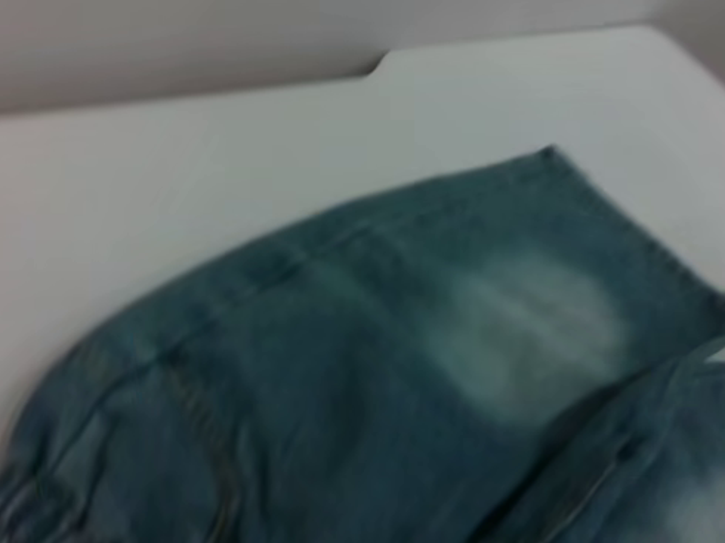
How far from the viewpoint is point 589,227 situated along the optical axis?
605 millimetres

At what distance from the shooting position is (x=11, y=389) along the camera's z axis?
1.125ft

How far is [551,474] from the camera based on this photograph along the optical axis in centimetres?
41.0

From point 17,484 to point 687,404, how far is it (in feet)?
1.219

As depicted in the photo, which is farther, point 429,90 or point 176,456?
point 429,90

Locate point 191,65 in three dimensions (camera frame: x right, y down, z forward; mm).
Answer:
(-101, -122, 533)

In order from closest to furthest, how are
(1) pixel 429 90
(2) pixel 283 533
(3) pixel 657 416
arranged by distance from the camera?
1. (2) pixel 283 533
2. (3) pixel 657 416
3. (1) pixel 429 90

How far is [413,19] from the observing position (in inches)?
25.33

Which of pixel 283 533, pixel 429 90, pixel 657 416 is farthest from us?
pixel 429 90

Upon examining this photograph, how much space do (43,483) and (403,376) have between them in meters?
0.180

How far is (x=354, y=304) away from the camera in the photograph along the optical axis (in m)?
0.451

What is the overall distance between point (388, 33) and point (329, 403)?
32.8 cm

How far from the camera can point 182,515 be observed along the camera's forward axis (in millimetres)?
335

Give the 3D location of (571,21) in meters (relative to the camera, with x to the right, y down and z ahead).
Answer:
(0.180, -0.216, 0.801)

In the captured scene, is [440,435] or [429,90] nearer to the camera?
[440,435]

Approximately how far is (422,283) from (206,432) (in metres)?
0.168

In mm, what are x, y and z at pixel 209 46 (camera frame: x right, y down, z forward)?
(-90, -132, 529)

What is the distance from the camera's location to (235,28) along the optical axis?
53.3 centimetres

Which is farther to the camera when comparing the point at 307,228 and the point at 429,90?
the point at 429,90

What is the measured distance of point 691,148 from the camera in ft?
2.494

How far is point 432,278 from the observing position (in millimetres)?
496

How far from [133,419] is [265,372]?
68mm

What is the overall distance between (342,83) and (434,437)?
27.7cm
